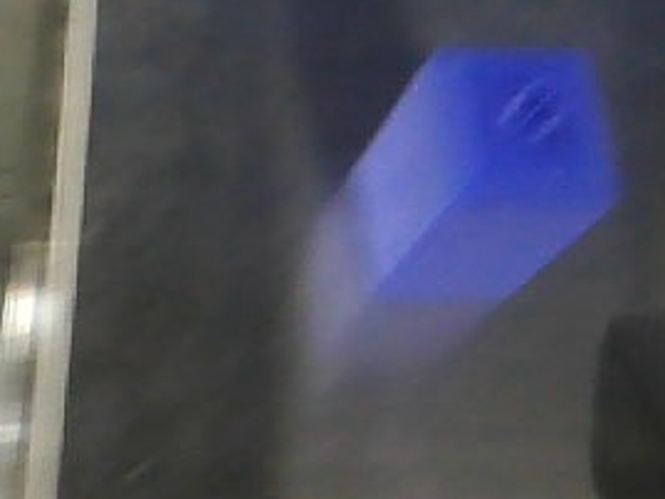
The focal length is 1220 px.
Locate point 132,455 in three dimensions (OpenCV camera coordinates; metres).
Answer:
(-0.052, 0.053, 0.322)

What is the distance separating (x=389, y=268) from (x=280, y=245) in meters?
0.032

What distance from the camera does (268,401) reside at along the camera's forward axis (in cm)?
33.7

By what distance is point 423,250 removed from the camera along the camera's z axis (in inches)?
13.29

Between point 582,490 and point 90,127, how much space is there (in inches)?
6.74

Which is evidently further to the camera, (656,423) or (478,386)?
(478,386)

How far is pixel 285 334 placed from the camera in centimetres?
34.5

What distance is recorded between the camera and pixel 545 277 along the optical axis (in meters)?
0.376

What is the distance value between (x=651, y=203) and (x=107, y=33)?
0.589 ft

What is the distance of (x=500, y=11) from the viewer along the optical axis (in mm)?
413

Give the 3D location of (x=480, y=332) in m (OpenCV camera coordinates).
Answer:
(0.042, 0.023, 0.363)

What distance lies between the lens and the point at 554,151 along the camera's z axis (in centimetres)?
30.4

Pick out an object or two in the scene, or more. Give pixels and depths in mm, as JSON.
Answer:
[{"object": "blurred blue block", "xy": [478, 174], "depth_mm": 300}]

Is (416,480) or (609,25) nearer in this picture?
(416,480)

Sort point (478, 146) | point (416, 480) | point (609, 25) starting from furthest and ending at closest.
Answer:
point (609, 25) > point (416, 480) > point (478, 146)

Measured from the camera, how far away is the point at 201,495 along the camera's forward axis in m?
0.323

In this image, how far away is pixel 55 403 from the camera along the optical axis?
1.051 feet

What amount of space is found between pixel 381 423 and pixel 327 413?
1.5cm
